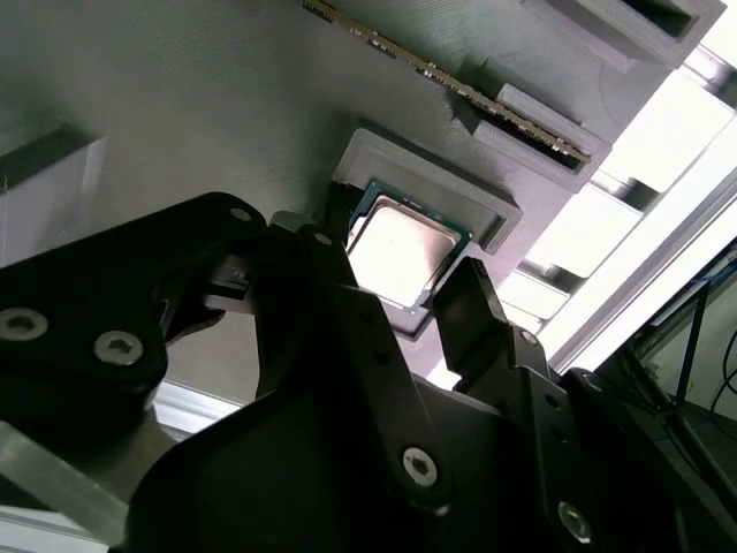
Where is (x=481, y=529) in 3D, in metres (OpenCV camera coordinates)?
(0.017, 0.038, 0.066)

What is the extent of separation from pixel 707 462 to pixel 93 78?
3.715ft

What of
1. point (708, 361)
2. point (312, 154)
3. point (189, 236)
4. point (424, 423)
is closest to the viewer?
point (424, 423)

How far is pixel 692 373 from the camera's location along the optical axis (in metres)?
1.196

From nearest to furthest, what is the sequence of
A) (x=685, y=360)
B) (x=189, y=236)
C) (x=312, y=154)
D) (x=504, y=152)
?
(x=189, y=236)
(x=504, y=152)
(x=312, y=154)
(x=685, y=360)

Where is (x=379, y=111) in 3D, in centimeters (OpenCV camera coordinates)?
(0.4, -4.9, 13.5)

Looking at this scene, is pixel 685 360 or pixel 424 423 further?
pixel 685 360

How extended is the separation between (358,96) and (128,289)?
88 millimetres

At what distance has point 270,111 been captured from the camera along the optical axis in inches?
5.34

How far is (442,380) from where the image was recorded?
0.652 ft

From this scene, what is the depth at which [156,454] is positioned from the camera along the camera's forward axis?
2.46 inches

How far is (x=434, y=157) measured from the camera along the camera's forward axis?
143 mm

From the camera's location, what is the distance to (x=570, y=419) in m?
0.091

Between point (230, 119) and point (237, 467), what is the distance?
0.108m

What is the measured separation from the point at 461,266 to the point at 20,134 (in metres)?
0.144

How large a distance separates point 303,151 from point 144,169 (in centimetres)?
5.2

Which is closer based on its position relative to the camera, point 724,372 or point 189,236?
point 189,236

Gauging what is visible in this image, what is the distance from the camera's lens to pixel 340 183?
138 millimetres

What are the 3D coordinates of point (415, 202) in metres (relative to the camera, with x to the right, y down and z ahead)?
(0.015, -0.022, 0.141)

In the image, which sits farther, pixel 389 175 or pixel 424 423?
pixel 389 175

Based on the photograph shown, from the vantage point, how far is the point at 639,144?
14.9 centimetres

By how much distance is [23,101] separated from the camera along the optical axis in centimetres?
13.4

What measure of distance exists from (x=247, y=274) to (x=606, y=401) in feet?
0.291
